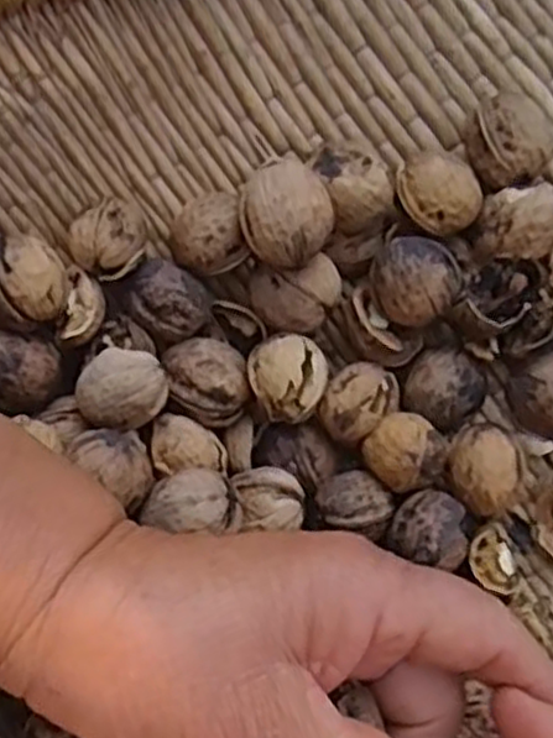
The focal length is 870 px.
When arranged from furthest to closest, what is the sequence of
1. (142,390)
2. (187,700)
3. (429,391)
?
(429,391)
(142,390)
(187,700)

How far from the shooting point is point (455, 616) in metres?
0.205

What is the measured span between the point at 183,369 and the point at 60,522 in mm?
134

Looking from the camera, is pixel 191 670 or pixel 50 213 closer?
pixel 191 670

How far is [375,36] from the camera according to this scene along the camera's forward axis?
36.1 centimetres

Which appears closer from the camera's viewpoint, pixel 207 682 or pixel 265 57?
pixel 207 682

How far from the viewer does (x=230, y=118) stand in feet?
1.152

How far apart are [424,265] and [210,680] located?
0.190 meters

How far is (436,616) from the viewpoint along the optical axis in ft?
0.669

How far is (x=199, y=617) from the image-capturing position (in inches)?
7.36

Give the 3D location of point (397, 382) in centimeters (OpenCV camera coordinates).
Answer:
(4.8, 0.6, 35.0)

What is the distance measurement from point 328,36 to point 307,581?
9.57 inches

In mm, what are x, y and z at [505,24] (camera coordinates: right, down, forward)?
(93, -140, 369)

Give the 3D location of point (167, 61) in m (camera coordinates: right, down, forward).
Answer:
(-0.042, -0.118, 0.341)

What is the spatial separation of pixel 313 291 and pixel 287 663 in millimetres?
168

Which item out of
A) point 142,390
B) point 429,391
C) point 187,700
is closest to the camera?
point 187,700

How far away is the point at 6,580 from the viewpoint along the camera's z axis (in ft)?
0.614

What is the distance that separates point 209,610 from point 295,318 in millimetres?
163

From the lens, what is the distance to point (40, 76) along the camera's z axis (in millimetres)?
323

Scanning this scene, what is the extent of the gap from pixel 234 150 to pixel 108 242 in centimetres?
7.1

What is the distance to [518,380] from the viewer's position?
33.7 cm

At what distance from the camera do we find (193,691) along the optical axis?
0.593 feet
